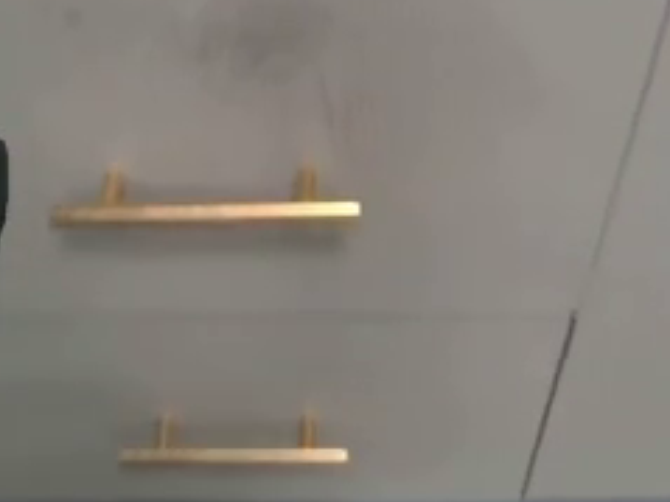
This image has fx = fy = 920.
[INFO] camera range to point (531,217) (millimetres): 487
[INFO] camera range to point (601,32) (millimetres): 398
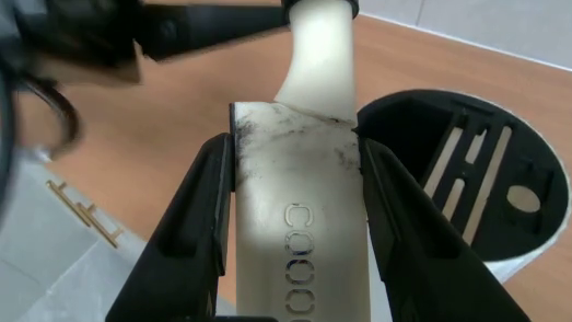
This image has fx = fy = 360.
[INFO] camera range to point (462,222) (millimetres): 231
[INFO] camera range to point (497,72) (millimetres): 629
